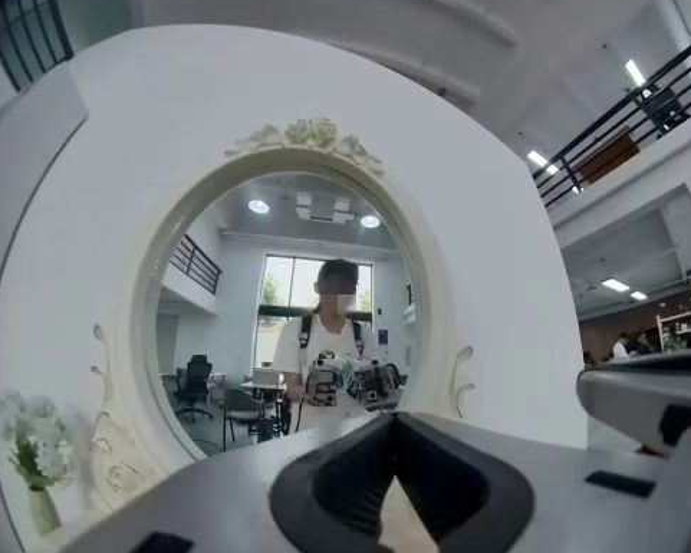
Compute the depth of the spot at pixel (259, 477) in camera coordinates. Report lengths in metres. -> 0.050 metres or so.
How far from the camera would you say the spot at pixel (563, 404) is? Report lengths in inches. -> Depth: 13.5 inches.
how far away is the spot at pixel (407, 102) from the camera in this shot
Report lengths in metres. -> That's 0.623 metres.
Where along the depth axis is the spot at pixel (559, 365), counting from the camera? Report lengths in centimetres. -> Approximately 38.4 centimetres.
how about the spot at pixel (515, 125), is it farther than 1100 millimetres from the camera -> Yep.
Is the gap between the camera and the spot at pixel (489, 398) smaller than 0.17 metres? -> Nope.
